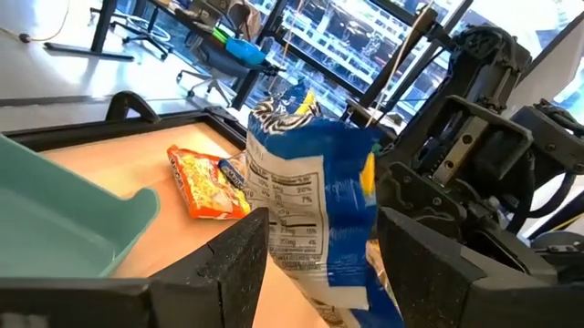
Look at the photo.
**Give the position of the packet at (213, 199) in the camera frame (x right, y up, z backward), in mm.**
(-109, -45, -399)

